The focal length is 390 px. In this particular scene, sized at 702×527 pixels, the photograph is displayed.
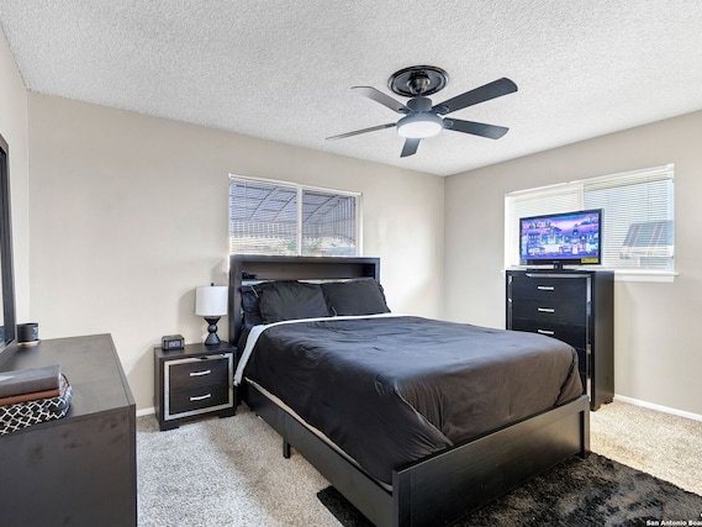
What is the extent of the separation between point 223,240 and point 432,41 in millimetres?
2471

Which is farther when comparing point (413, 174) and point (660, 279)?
point (413, 174)

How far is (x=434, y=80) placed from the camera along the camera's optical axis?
2.59 metres

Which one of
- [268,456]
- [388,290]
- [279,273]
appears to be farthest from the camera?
[388,290]

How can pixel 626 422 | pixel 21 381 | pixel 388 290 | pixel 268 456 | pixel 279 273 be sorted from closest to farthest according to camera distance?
pixel 21 381 → pixel 268 456 → pixel 626 422 → pixel 279 273 → pixel 388 290

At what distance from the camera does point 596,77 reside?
257 cm

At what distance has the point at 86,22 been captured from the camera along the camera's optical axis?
211 cm

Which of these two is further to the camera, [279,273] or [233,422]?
[279,273]

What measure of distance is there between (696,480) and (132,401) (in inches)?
117

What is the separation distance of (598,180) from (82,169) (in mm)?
4625

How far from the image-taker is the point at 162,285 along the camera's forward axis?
3.37 meters

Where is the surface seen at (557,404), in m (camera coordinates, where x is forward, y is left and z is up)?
(2.37, -1.28, -0.87)

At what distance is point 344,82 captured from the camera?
270 centimetres

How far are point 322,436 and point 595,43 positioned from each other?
2.71 m

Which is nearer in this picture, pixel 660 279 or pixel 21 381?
pixel 21 381

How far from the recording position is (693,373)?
10.3ft

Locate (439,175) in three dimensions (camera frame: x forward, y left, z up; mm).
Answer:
(5392, -1247, 1227)

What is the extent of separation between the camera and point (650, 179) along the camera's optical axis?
349cm

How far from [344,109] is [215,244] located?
1703mm

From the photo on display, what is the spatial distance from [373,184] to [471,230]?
1.45 meters

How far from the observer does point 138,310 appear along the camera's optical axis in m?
3.26

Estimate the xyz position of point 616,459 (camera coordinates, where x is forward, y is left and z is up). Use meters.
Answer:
(2.44, -1.70, -1.25)

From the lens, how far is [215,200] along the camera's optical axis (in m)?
3.64
